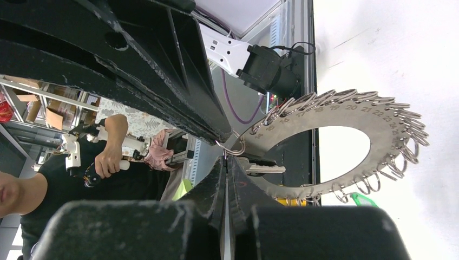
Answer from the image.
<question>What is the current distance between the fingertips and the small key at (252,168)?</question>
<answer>about 2.8 centimeters</answer>
